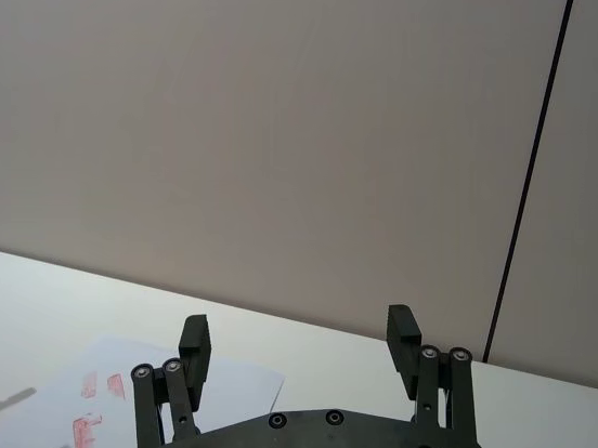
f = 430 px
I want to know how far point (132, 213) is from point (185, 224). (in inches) 2.8 in
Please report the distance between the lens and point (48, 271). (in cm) 54.8 cm
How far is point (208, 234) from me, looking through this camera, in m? 0.471 m
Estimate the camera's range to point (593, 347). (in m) 0.389 m
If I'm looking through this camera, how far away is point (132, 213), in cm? 49.4 cm
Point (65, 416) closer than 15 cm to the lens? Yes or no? no
